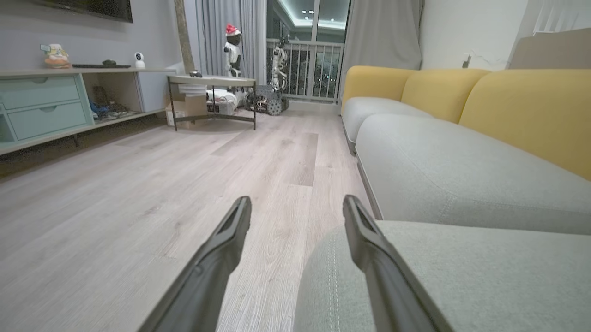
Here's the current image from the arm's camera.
Q: Which is closer to where the photo was taken from, the small table at column 213, row 96 or the yellow-backed sofa at column 461, row 115?
A: yellow-backed sofa
Q: closest to cam between point column 244, row 22 and the seat at column 461, row 272?
A: seat at column 461, row 272
Q: Depth of point column 98, row 236 from the viewer, in metres? Leave out the unit.
A: 0.79
